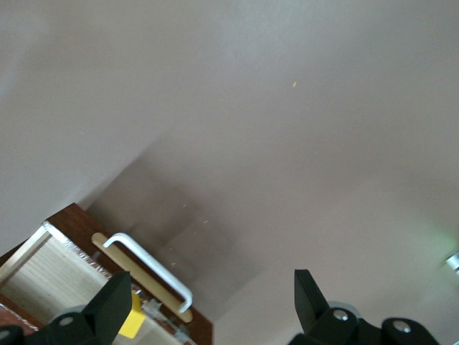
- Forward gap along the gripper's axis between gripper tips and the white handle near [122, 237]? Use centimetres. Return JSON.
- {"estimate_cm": 24.5}
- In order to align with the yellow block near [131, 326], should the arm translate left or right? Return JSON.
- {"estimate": "left"}
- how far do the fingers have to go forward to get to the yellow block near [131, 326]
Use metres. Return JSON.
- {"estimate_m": 0.240}
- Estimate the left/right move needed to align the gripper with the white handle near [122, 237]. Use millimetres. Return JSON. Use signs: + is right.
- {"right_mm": -150}
